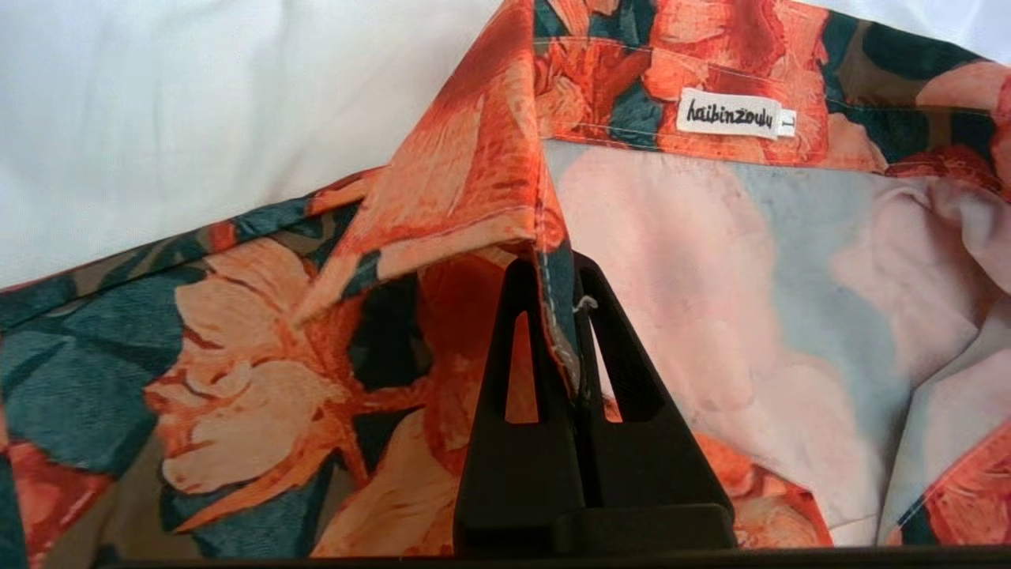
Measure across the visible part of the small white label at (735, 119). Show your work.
True size ~ 1.4 cm
Edges: (734, 135), (738, 95)
Size in pixels = sqrt((738 - 734)**2 + (135 - 95)**2) = 40 px
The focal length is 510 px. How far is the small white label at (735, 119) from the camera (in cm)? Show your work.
Distance from the camera = focal length * true size / size in pixels = 510 * 1.4 / 40 = 17.9 cm
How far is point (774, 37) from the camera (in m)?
0.187
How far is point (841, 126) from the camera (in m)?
0.200
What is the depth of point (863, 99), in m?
0.202
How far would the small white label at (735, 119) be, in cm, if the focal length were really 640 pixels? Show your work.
Distance from the camera = focal length * true size / size in pixels = 640 * 1.4 / 40 = 22.4 cm
